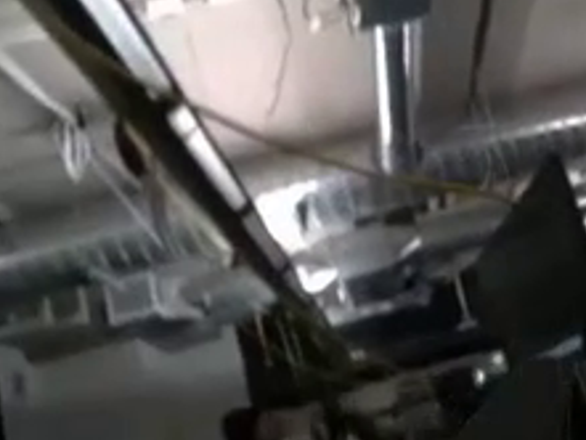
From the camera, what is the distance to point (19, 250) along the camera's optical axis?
4904mm

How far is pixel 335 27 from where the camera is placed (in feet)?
12.61

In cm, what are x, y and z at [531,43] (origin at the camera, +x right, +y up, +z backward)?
(122.4, 91.0, -430.1)

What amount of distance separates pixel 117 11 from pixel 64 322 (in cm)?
379.2

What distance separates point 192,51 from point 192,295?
206.7 cm

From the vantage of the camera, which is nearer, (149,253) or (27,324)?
(149,253)

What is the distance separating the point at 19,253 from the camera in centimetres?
490.4

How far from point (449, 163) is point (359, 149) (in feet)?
1.69

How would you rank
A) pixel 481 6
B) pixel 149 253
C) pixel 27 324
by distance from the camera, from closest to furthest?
1. pixel 481 6
2. pixel 149 253
3. pixel 27 324

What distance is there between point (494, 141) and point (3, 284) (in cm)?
281.1

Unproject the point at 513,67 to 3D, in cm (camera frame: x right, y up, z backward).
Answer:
(117.9, 82.1, -450.6)

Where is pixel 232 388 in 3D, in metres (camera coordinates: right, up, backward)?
(-0.341, -1.027, -5.412)

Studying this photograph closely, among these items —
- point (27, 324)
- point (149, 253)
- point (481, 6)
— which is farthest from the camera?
point (27, 324)

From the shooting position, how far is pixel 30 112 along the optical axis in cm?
420.3

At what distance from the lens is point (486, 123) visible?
4760 millimetres

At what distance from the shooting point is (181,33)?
3727mm

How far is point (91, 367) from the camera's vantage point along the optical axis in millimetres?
5633

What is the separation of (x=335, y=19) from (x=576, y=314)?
9.030 feet

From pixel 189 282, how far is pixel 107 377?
30.39 inches

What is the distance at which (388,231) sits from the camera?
544.8cm

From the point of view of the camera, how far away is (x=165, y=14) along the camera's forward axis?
326.0 cm

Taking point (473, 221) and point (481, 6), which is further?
point (473, 221)
